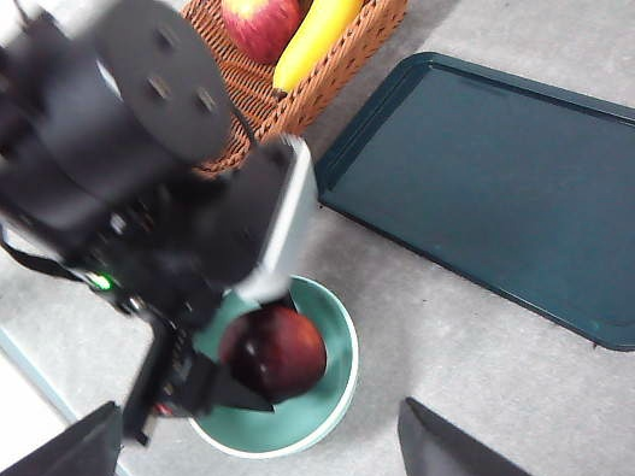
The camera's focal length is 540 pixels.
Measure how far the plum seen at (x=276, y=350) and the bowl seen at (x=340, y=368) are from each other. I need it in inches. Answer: 2.1 inches
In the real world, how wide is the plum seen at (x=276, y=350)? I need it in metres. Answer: 0.062 metres
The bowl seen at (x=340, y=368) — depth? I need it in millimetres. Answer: 338 millimetres
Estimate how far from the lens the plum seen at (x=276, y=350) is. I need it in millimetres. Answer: 307 millimetres
